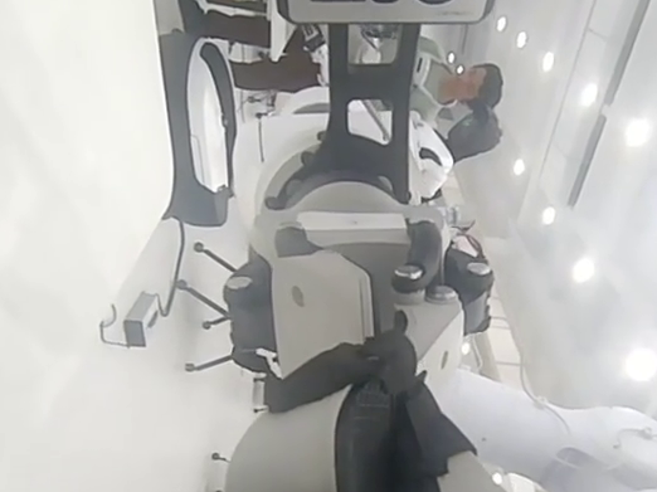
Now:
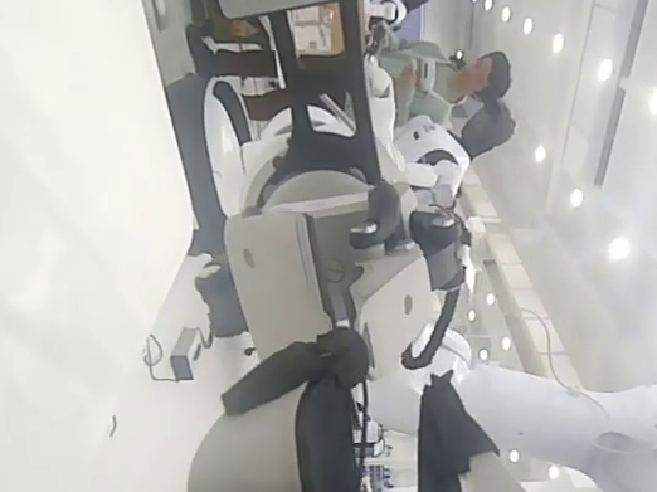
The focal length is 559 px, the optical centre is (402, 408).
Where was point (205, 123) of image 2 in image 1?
[189, 84]
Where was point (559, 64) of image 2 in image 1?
[547, 82]
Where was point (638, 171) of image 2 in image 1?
[611, 198]
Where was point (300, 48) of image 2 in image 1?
moved
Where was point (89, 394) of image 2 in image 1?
[48, 353]
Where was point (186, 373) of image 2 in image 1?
[139, 339]
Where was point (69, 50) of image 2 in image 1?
out of view
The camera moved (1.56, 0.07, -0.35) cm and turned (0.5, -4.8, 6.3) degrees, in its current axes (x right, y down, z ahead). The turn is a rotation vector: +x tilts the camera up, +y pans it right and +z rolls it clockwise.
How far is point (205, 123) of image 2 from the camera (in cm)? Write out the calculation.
In image 1: (189, 84)
Lens distortion: small
Without the rotation = (189, 84) rotated by (-0.5, 4.8, -6.3) degrees = (209, 122)
Shift in x = 209 - 205 = 4 px, too small to triangulate
Depth by eye ~ 215.6 cm
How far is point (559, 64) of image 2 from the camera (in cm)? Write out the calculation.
In image 1: (547, 82)
Lens distortion: small
Without the rotation = (547, 82) rotated by (-0.5, 4.8, -6.3) degrees = (560, 64)
Shift in x = 560 - 559 = 1 px, too small to triangulate
Depth by eye ~ 621.3 cm
